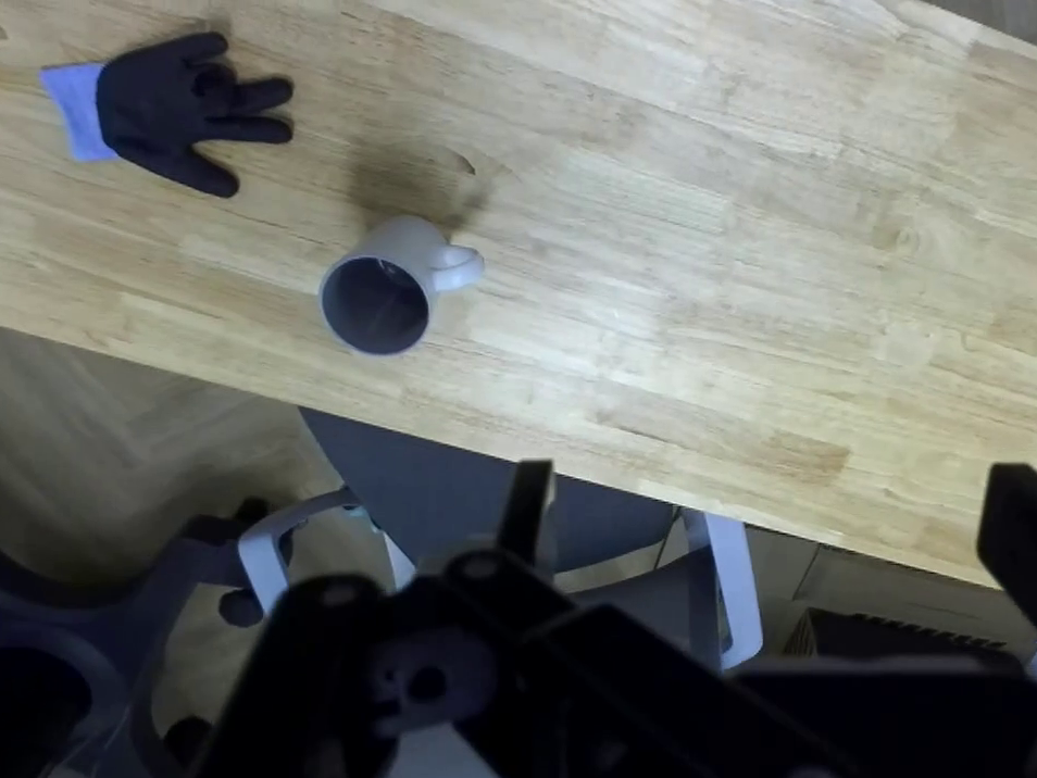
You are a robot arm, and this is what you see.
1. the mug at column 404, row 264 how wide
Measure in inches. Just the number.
5
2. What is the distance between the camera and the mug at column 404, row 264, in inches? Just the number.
23
